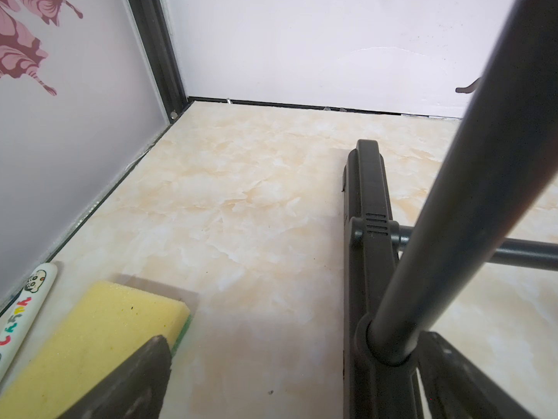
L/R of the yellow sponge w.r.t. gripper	left
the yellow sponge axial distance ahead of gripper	5.4 centimeters
